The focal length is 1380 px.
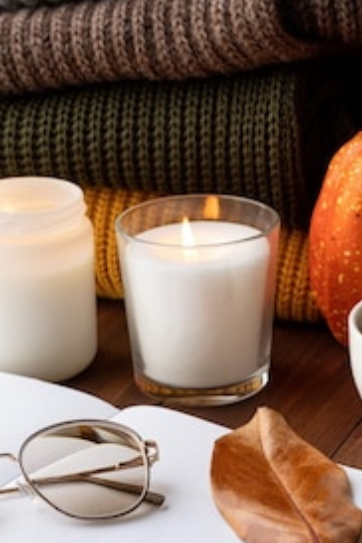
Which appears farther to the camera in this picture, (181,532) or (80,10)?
(80,10)

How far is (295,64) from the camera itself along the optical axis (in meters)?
0.92

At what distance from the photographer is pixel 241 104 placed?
0.93 metres

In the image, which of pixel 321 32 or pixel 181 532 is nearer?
pixel 181 532

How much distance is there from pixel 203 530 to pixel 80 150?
362mm

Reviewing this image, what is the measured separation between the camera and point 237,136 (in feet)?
3.04

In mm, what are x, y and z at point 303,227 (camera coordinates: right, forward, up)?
(84, 948, 30)

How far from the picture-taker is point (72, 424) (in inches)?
30.5

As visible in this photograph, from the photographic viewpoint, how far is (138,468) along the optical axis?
74cm

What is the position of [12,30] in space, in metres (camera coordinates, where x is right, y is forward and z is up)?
(-0.12, 0.97, 0.17)

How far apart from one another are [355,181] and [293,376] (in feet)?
0.44

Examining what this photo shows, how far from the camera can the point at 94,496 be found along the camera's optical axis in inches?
28.4

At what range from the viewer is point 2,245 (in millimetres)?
893

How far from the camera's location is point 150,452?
2.47 feet

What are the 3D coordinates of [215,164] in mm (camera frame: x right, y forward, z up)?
(24, 940, 73)

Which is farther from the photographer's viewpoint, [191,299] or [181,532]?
[191,299]

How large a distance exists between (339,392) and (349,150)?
0.15 m

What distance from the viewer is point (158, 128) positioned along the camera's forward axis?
949mm

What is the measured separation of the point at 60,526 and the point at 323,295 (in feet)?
0.91

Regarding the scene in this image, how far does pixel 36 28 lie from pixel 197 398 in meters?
0.29

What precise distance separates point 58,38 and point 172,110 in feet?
0.31
